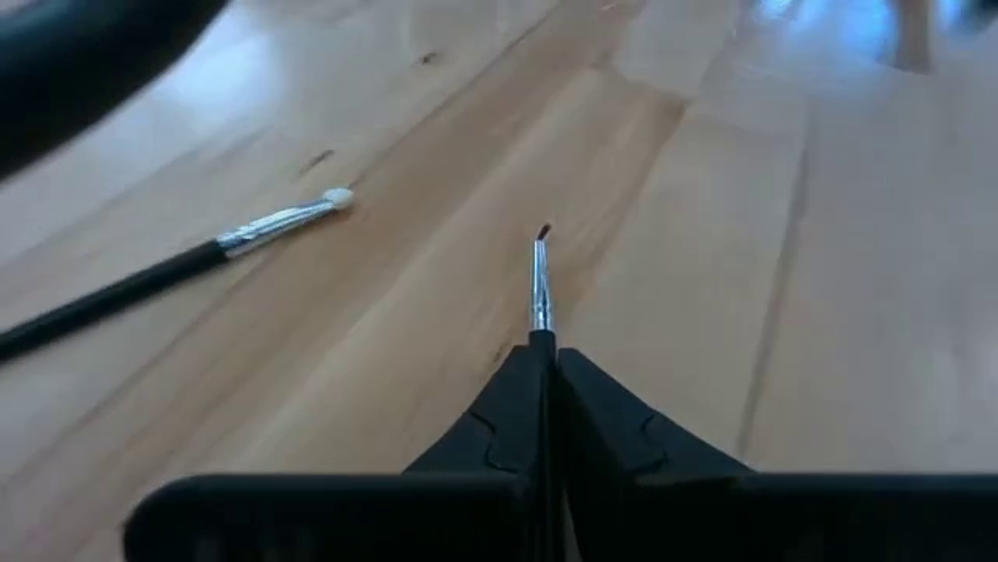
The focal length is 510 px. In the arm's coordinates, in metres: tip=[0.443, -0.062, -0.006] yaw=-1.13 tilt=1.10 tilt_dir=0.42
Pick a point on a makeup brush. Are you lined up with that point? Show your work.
Makeup brush: at (220, 250)
Spot straight below the gripper: (546, 390)
Gap right in the picture ≈ -0.086 m
Gap up in the picture ≈ 0.038 m
Picture right, in the arm's axes = (cos(yaw), sin(yaw)) = (cos(-1.13), sin(-1.13)) = (0.427, -0.904)
Picture up, in the arm's axes = (-sin(yaw), cos(yaw)) = (0.904, 0.427)
Move = gap right × picture right + gap up × picture up = -0.086 × (0.427, -0.904) + 0.038 × (0.904, 0.427) = (-0.002, 0.094) m
Goal = tip + move = (0.443, -0.062) + (-0.002, 0.094) = (0.441, 0.032) m
Distance to move = √((-0.002)² + 0.094²) = 0.094 m
Lined up (within 0.02 m)? 0.094 ≥ 0.02, so no
